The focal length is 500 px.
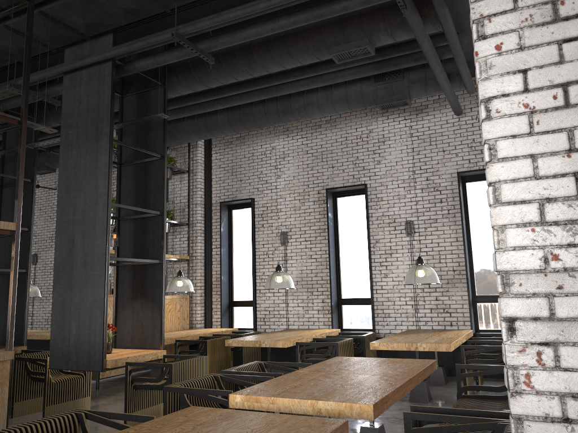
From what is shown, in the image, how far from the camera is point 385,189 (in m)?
9.07

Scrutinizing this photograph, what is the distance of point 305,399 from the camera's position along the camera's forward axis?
3.13 meters

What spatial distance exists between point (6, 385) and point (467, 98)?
7811 mm

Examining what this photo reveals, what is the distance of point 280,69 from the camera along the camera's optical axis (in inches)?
257

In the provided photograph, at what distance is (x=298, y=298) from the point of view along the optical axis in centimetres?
953

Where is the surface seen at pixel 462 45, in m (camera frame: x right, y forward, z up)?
(2.60, 7.52, 2.41)

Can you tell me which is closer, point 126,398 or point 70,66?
point 126,398

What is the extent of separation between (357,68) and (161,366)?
4764 mm

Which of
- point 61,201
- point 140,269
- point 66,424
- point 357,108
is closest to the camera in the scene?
point 66,424

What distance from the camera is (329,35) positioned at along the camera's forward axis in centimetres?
594

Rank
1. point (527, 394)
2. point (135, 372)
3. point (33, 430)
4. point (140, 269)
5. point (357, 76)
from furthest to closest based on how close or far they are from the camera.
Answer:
point (135, 372) → point (357, 76) → point (140, 269) → point (33, 430) → point (527, 394)

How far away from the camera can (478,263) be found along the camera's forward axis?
8.47 metres

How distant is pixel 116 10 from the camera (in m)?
5.47

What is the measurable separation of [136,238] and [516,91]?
232 inches

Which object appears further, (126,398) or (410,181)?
(410,181)

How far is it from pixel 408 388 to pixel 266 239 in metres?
6.52

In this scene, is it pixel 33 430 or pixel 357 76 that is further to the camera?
pixel 357 76

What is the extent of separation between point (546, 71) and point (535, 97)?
85mm

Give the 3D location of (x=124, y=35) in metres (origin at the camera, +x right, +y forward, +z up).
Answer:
(-2.28, 6.94, 2.37)

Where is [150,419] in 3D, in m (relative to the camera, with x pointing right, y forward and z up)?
(-0.82, 2.95, -1.26)

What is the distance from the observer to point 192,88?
7.06m

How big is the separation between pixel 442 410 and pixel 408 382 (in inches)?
30.6

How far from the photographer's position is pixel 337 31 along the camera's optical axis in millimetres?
5890
